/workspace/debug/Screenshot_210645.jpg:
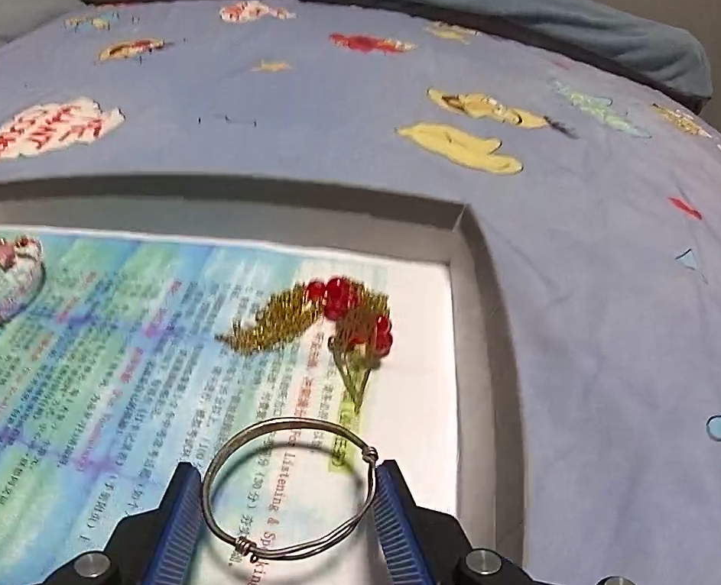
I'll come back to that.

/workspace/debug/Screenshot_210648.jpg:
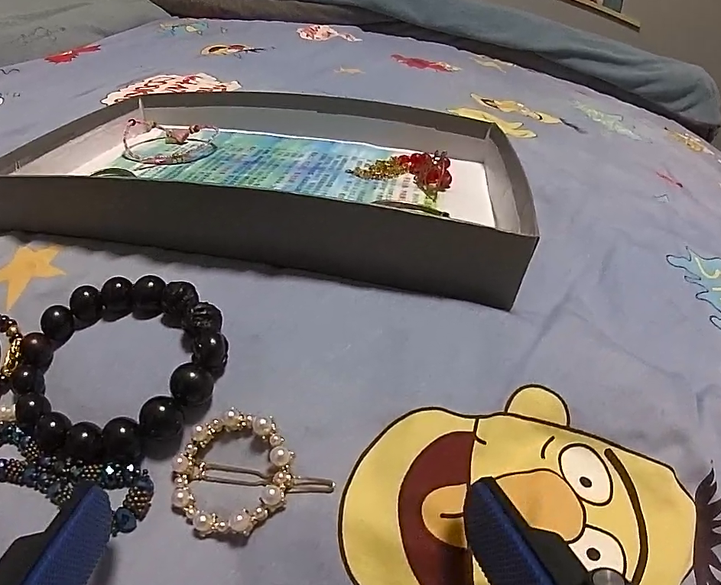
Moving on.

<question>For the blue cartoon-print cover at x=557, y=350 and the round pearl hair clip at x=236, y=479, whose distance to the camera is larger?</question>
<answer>The blue cartoon-print cover</answer>
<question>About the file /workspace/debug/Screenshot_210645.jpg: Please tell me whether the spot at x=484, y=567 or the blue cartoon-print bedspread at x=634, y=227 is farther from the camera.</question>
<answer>The blue cartoon-print bedspread at x=634, y=227</answer>
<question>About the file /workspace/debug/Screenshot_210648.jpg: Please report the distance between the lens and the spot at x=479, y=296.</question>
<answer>18.6 centimetres</answer>
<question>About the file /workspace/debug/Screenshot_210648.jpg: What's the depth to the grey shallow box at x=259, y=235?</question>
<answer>18.9 centimetres</answer>
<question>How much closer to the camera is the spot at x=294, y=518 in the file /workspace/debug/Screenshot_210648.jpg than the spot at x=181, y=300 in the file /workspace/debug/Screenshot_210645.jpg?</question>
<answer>7.1 centimetres</answer>
